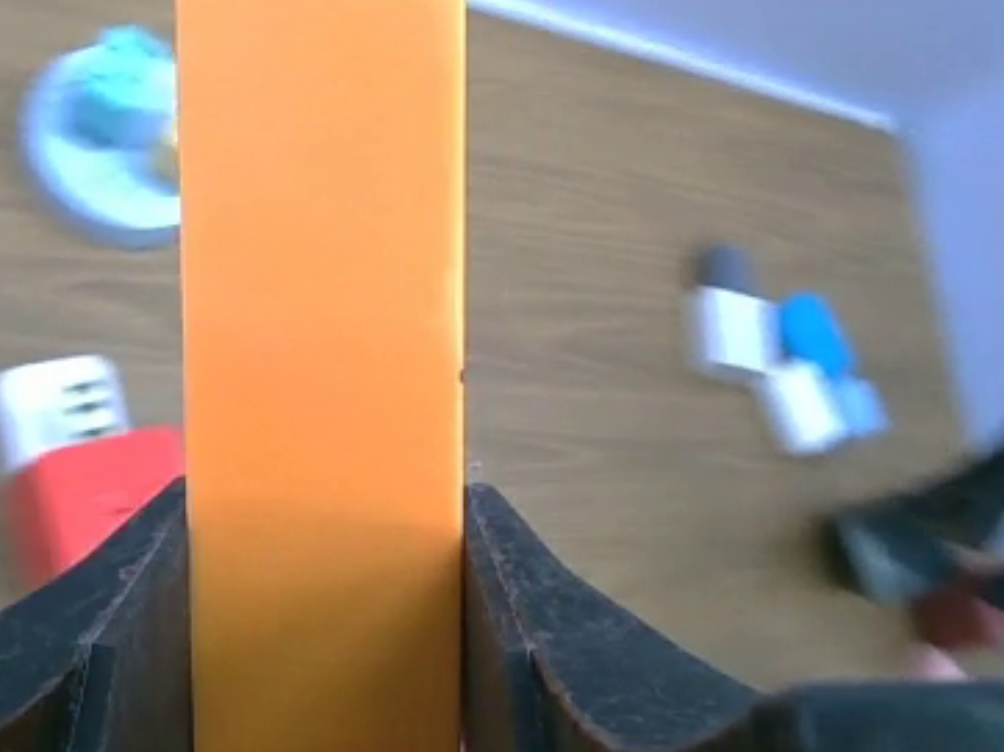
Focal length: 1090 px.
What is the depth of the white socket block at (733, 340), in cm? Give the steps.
Actual span ≈ 5.9 cm
Endpoints: (733, 292), (733, 376)
Span in the image = 376 − 292 = 84 px
Depth = focal length × actual span ÷ span in the image = 1090 × 5.9 ÷ 84 = 76.6 cm
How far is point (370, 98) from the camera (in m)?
0.11
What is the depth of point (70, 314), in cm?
52.8
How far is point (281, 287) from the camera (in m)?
0.11
